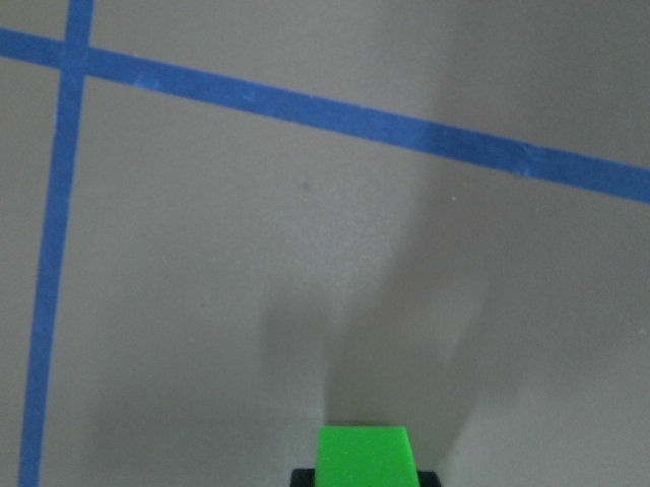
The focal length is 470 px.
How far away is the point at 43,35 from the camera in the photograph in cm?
17.1

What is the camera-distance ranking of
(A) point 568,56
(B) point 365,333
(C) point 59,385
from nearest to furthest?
(A) point 568,56
(B) point 365,333
(C) point 59,385

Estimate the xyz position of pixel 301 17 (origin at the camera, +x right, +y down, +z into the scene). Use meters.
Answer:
(-0.008, -0.074, 0.156)

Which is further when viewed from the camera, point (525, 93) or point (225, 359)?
point (225, 359)

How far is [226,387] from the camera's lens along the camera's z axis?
18.3 centimetres

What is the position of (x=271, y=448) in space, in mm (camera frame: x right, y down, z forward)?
(-21, 81, 184)

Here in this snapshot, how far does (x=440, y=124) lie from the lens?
155 mm

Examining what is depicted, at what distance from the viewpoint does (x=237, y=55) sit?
0.529 feet

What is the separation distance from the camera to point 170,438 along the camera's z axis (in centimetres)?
19.1

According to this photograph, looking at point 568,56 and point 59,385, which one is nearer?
point 568,56

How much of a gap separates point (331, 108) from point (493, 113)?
53 millimetres

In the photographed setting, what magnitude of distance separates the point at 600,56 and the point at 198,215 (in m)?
0.143

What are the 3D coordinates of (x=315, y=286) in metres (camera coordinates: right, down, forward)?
(-0.004, 0.016, 0.171)

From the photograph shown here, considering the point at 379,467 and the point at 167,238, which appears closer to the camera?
the point at 379,467

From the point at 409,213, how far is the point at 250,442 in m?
0.110

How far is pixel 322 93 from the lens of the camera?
0.159m

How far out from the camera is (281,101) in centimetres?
16.1

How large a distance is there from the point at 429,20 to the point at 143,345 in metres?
0.158

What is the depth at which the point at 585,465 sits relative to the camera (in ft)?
0.543

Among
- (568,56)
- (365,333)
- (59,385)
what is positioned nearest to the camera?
(568,56)

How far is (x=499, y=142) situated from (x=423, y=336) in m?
0.071

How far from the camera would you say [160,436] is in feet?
0.629

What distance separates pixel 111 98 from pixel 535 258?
0.160 m
